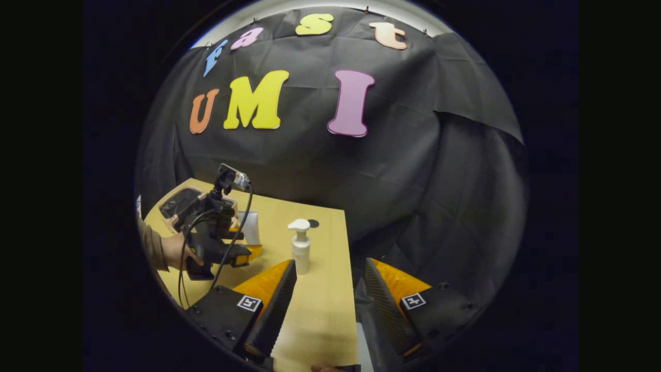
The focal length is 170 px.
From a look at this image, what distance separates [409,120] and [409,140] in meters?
0.11

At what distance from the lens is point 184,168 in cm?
83.5

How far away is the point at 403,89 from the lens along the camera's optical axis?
55.0 centimetres

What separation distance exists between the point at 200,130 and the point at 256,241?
860 millimetres

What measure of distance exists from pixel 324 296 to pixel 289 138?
2.231ft

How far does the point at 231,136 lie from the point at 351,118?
23.28 inches

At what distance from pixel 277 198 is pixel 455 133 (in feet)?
3.12

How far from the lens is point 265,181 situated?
0.80 m

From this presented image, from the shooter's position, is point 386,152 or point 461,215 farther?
point 386,152

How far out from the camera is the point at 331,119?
62.1 cm

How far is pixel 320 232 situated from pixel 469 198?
636 mm

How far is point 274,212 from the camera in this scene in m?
0.73

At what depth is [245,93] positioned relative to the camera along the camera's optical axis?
0.59m

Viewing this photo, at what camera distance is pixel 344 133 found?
0.65 m

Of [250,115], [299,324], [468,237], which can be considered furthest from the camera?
[250,115]

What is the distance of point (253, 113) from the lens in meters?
0.64

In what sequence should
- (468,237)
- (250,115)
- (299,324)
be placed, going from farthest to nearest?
(250,115)
(468,237)
(299,324)

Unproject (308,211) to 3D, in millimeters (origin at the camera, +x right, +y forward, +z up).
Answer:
(-88, 784, -48)

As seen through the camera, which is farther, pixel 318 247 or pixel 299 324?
pixel 318 247

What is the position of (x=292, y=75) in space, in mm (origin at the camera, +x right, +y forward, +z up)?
(-155, 541, 632)

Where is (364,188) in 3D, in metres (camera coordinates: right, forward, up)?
(0.174, 0.778, 0.070)

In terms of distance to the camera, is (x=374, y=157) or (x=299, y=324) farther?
(x=374, y=157)

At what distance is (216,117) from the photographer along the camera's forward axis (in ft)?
2.16
